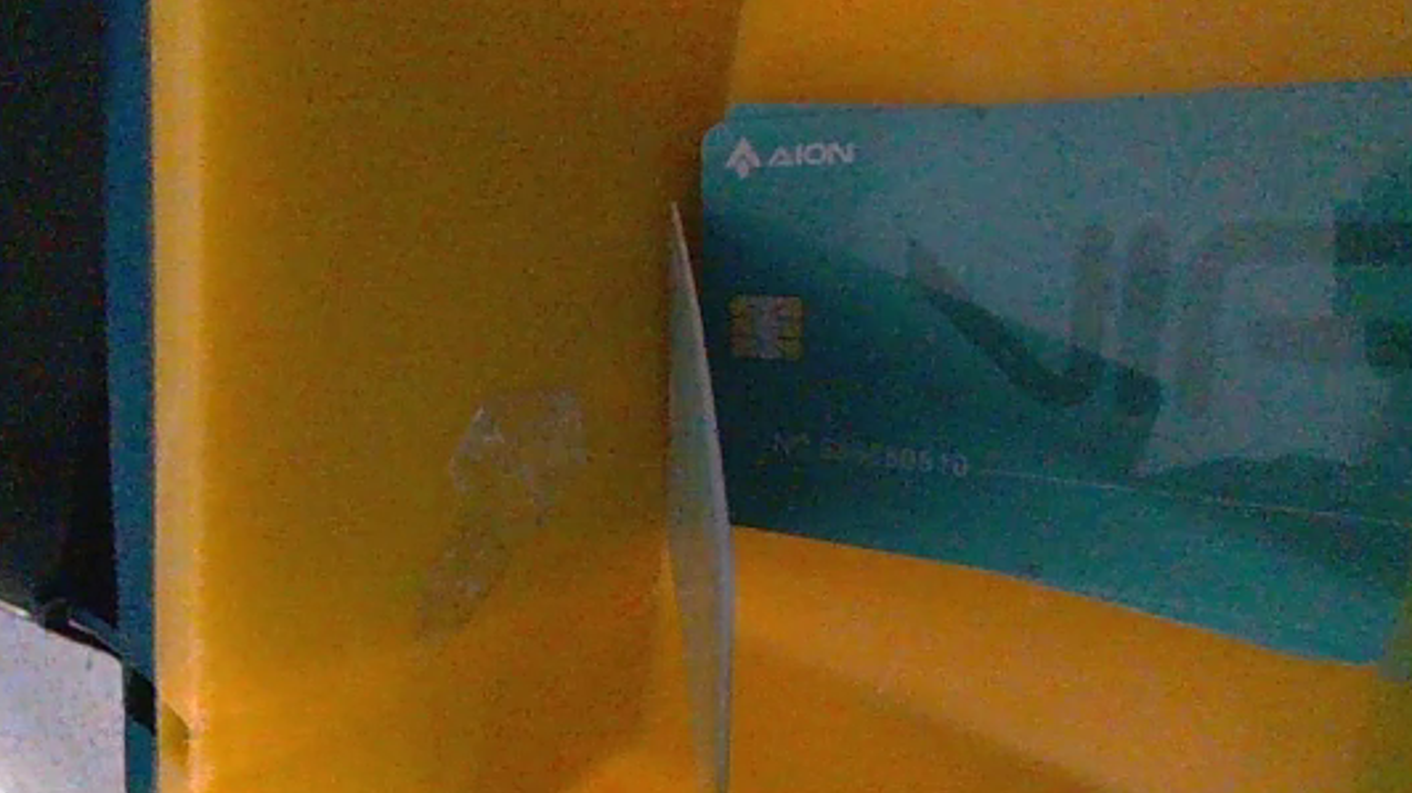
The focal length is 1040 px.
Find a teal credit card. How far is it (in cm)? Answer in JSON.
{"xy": [1102, 385], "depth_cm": 11.3}
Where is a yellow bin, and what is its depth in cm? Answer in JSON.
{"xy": [383, 362], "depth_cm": 10.8}
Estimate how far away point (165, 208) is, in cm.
9.3
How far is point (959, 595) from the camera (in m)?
0.14
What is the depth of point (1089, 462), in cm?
11.6
